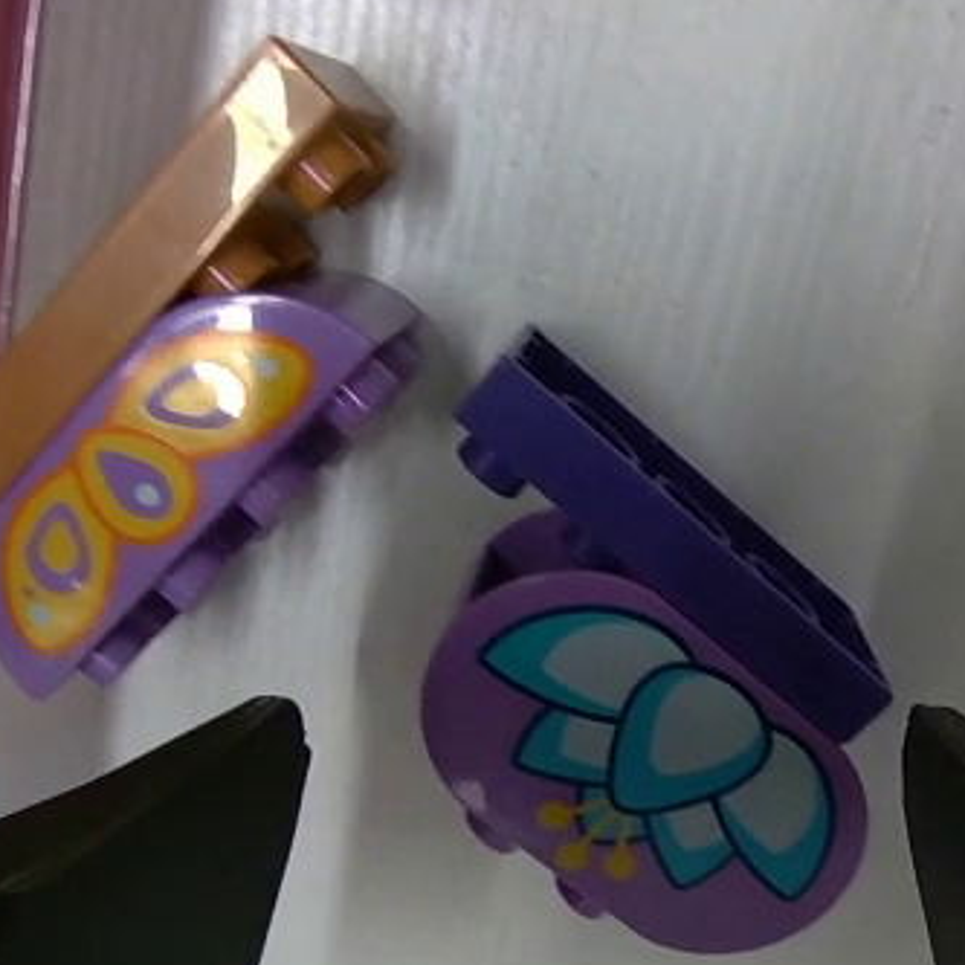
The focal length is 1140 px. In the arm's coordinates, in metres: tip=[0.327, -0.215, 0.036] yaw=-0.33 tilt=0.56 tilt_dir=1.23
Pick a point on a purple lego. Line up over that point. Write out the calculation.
Purple lego: at (239, 395)
Going straight down, the gripper lands at: (598, 730)
Error right in the picture ~ -0.040 m
Error up in the picture ~ 0.045 m
Picture right, in the arm's axes = (cos(yaw), sin(yaw)) = (cos(-0.33), sin(-0.33)) = (0.946, -0.324)
Picture up, in the arm's axes = (-sin(yaw), cos(yaw)) = (0.324, 0.946)
Move = error right * picture right + error up * picture up = -0.040 * (0.946, -0.324) + 0.045 * (0.324, 0.946) = (-0.023, 0.056) m
Goal = tip + move = (0.327, -0.215) + (-0.023, 0.056) = (0.304, -0.159) m
Length of the move = sqrt((-0.023)**2 + 0.056**2) = 0.061 m
Lined up before moving (within 0.02 m)? 0.061 >= 0.02, so no
